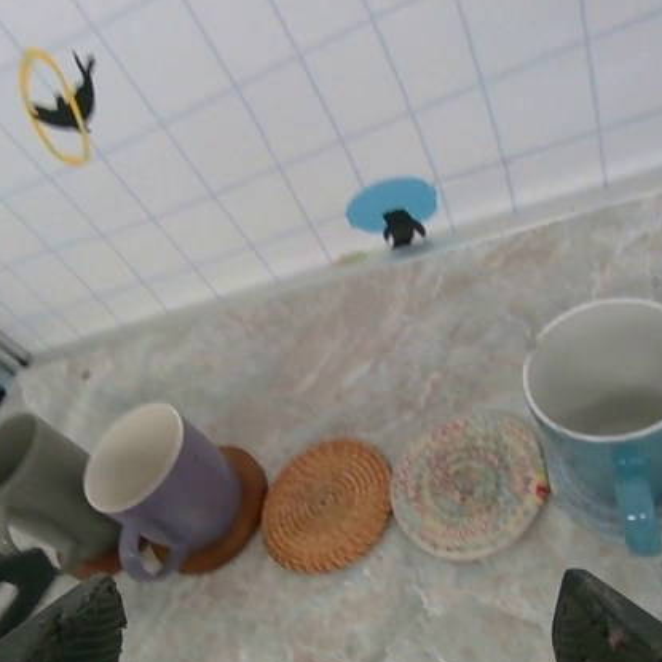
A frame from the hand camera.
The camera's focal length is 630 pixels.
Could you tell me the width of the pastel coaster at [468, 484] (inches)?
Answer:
4.1
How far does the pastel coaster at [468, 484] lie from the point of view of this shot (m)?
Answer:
0.411
